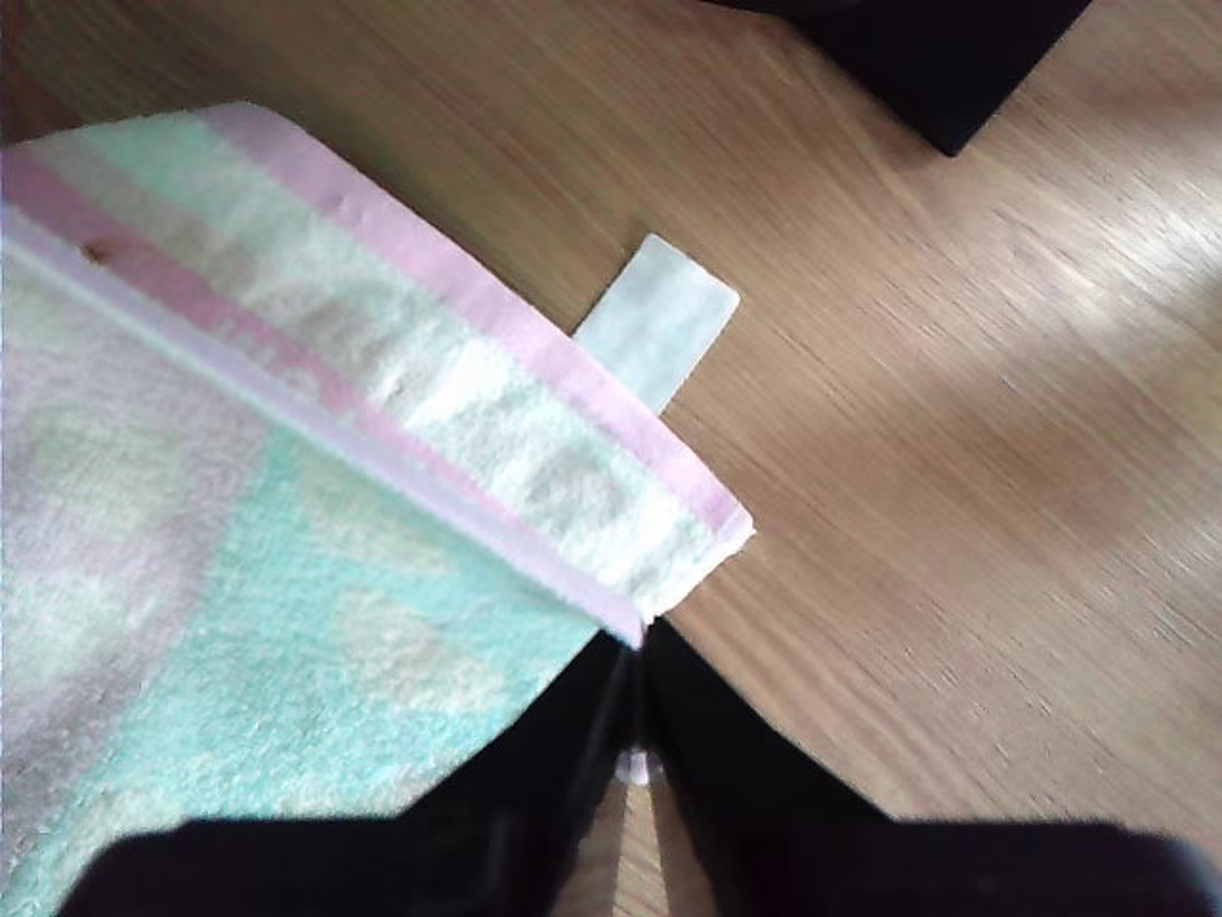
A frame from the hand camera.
Q: Would a 6 centimeters slot accommodate the cloth at (x=663, y=310) widthwise? Yes or no?
A: Yes
Q: From where this photo was taken, how far away is the cloth at (x=663, y=310)? Roughly is fine.
A: Around 22 centimeters.
